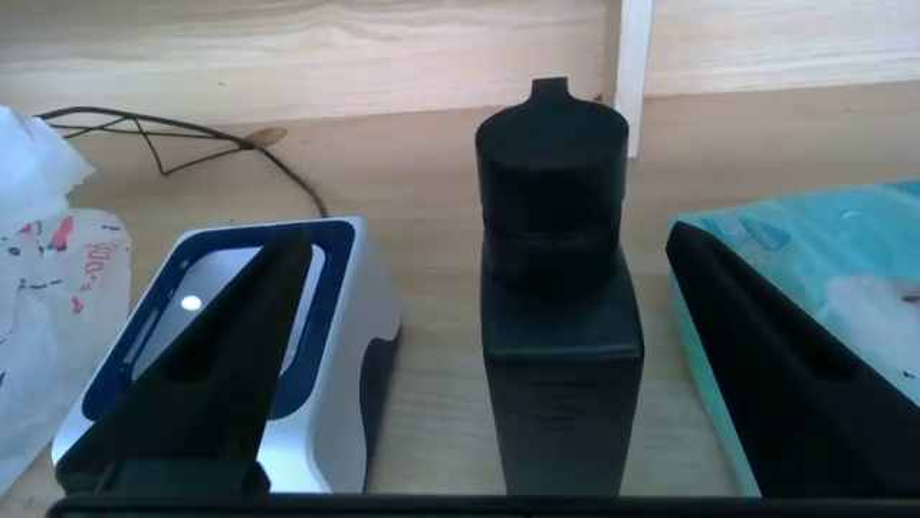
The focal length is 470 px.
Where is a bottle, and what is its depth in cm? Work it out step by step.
Position in the image: (558, 288)
Edges: (480, 292), (631, 283)
Size in the image = √((631 − 480)² + (292 − 283)²) = 151 px
Physical size ≈ 3.4 cm
Depth = focal length × physical size / size in the image = 470 × 3.4 / 151 = 10.6 cm
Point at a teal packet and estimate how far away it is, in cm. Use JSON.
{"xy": [825, 288], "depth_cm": 14.3}
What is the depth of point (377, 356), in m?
0.201
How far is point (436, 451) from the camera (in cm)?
21.0
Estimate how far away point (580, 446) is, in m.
0.120
